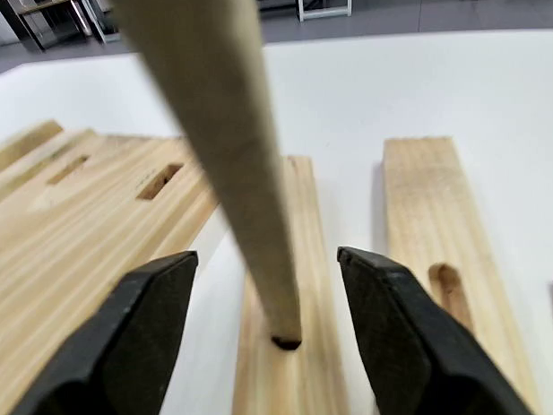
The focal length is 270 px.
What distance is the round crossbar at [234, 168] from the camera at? Approximately 5.1 centimetres
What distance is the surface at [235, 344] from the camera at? Approximately 12.2 centimetres
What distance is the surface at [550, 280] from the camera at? Approximately 12.5 centimetres
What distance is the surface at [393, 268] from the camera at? Approximately 7.0 centimetres
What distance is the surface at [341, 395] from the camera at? Approximately 9.3 centimetres
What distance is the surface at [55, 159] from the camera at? Approximately 25.2 centimetres
